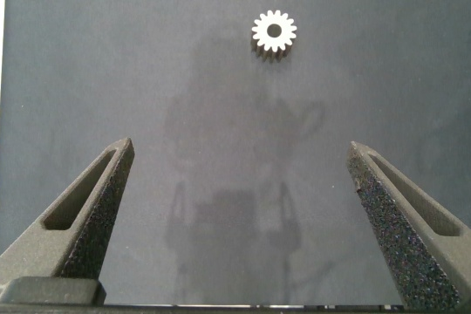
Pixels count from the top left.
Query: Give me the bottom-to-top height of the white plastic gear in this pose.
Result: 0.025 m
